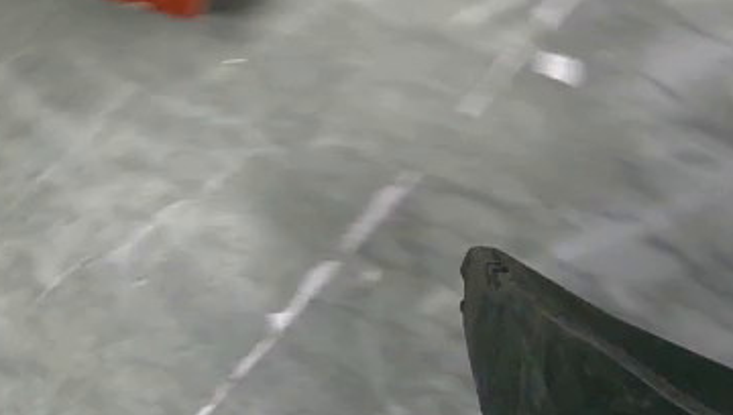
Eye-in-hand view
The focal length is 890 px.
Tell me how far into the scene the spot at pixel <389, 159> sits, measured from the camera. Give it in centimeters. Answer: ~20.1 centimeters
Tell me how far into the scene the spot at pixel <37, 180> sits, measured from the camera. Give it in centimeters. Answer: ~22.1 centimeters
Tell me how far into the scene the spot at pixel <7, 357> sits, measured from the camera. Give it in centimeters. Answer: ~22.9 centimeters
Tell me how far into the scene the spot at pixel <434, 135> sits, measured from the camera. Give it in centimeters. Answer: ~19.8 centimeters
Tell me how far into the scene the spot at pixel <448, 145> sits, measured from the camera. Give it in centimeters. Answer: ~19.8 centimeters
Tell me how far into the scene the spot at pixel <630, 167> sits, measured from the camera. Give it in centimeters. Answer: ~19.1 centimeters
